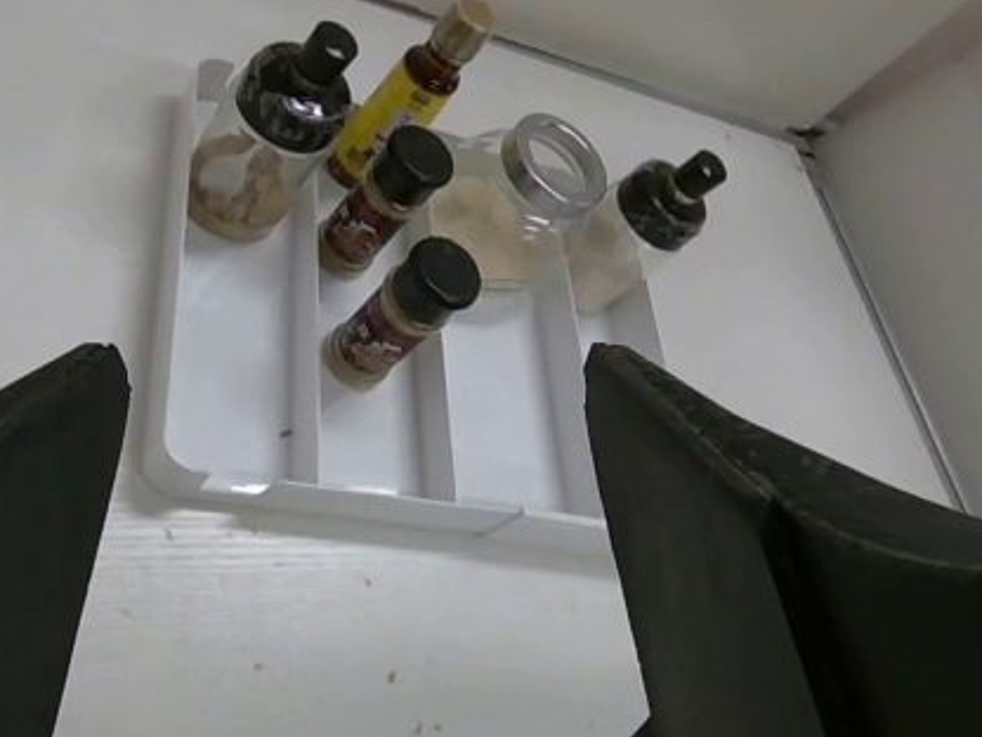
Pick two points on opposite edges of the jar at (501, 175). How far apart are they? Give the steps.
Real span ≈ 8.4 cm
Edges: (467, 140), (560, 237)
Span in the image = √((560 − 467)² + (237 − 140)²) = 134 px
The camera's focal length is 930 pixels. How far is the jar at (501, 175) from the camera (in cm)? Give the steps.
Depth = focal length × real span ÷ span in the image = 930 × 8.4 ÷ 134 = 58.3 cm
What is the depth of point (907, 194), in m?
0.928
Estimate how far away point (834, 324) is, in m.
0.823
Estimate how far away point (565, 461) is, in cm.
57.2
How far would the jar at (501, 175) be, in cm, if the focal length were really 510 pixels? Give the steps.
Depth = focal length × real span ÷ span in the image = 510 × 8.4 ÷ 134 = 32.0 cm
